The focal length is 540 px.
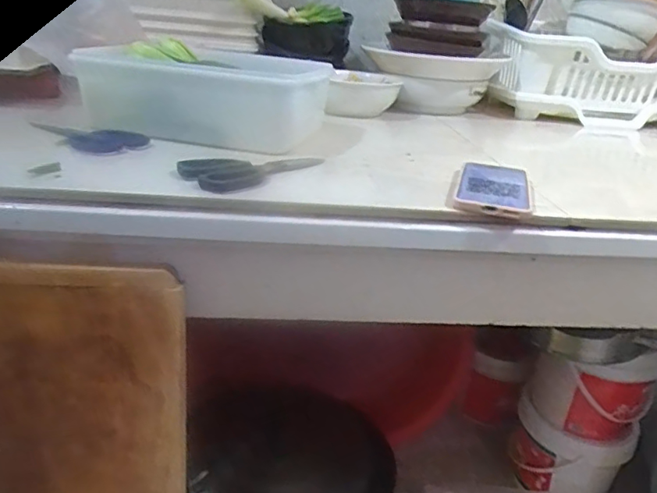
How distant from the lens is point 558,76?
1008 millimetres

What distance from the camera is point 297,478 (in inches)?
39.47

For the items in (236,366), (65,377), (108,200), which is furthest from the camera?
(236,366)

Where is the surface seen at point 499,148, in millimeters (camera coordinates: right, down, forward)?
(343, -196, 1080)

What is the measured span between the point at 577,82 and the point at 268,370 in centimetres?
96.0

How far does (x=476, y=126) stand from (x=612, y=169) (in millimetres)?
284

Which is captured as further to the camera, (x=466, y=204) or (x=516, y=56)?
(x=516, y=56)

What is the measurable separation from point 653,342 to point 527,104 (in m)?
0.478

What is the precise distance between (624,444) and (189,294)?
89.4 cm

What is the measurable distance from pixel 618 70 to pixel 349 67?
50.0cm

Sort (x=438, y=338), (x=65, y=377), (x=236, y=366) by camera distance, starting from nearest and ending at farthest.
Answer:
(x=65, y=377) < (x=438, y=338) < (x=236, y=366)

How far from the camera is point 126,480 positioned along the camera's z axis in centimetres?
62.1

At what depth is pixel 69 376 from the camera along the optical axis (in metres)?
0.562

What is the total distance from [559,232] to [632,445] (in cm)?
71.0

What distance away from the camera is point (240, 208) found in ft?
1.650

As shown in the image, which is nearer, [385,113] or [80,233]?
[80,233]

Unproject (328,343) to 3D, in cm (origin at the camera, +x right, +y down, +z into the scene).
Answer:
(0.1, 23.8, 132.1)

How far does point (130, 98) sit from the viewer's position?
0.717 metres

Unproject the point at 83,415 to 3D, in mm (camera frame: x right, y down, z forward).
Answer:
(-265, 183, 583)

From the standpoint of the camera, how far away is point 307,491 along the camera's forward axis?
0.987 meters

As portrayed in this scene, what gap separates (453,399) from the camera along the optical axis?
1281 mm

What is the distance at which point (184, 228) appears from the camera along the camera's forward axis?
525 mm

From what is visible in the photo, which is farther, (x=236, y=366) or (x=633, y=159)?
(x=236, y=366)
